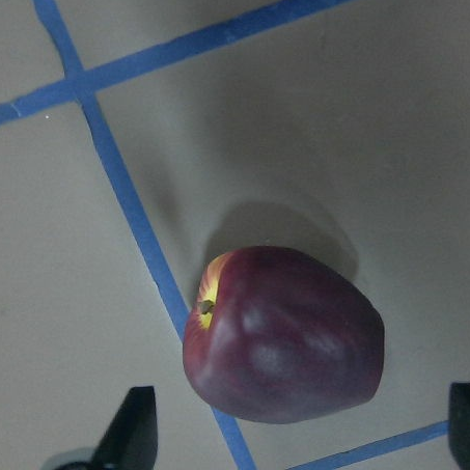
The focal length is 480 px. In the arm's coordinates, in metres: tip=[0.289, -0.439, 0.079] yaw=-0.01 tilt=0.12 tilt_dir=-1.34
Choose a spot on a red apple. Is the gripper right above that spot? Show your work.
Red apple: pixel (283, 342)
Spot straight below the gripper: (293, 362)
Offset right in the image: about -0.003 m
Offset up in the image: about 0.008 m
Image right, in the arm's axes = (cos(yaw), sin(yaw)) = (cos(-0.01), sin(-0.01)) = (1.000, -0.010)
Image up, in the arm's axes = (-sin(yaw), cos(yaw)) = (0.010, 1.000)
Move = offset right * image right + offset up * image up = -0.003 * (1.000, -0.010) + 0.008 * (0.010, 1.000) = (-0.003, 0.008) m
New position = tip + move = (0.289, -0.439) + (-0.003, 0.008) = (0.286, -0.431) m
Distance to move = sqrt((-0.003)^2 + 0.008^2) = 0.009 m
Lined up (within 0.02 m)? 0.009 < 0.02, so yes
